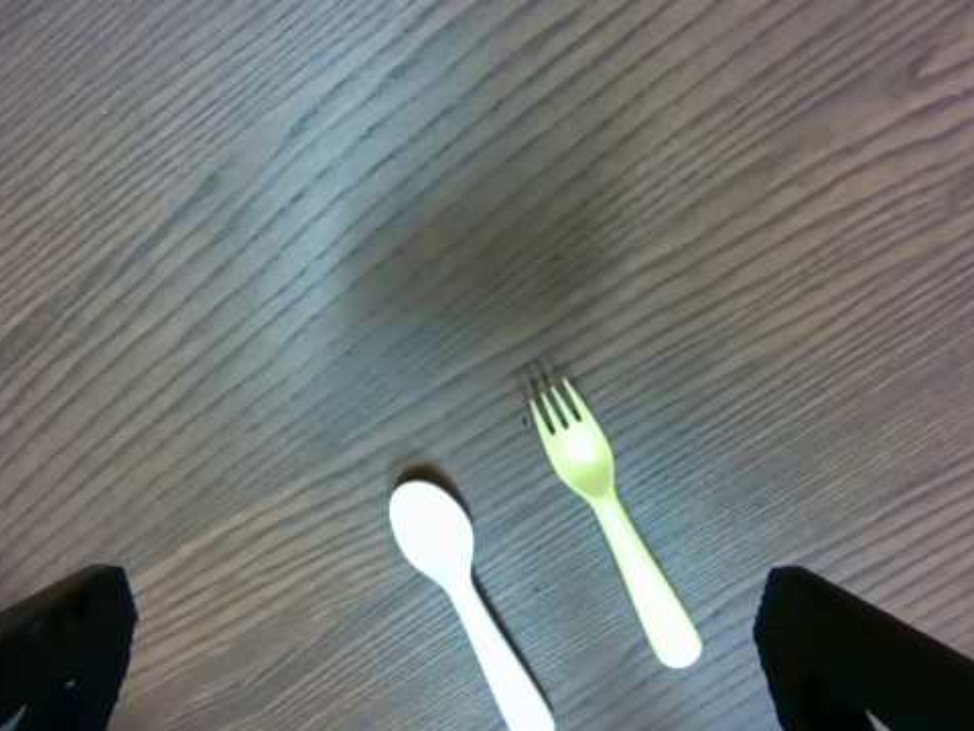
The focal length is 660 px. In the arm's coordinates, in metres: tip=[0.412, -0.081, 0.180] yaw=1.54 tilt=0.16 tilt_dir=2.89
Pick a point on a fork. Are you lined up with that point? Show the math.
Fork: pixel (577, 447)
Spot straight below the gripper: (421, 326)
Gap right in the image ≈ 0.066 m
Gap up in the image ≈ -0.051 m
Image right, in the arm's axes = (cos(yaw), sin(yaw)) = (cos(1.54), sin(1.54)) = (0.031, 1.000)
Image up, in the arm's axes = (-sin(yaw), cos(yaw)) = (-1.000, 0.031)
Move = gap right × image right + gap up × image up = 0.066 × (0.031, 1.000) + (-0.051) × (-1.000, 0.031) = (0.053, 0.064) m
Goal = tip + move = (0.412, -0.081) + (0.053, 0.064) = (0.465, -0.017) m
Length of the move = √(0.053² + 0.064²) = 0.083 m
Lined up (within 0.02 m)? 0.083 ≥ 0.02, so no
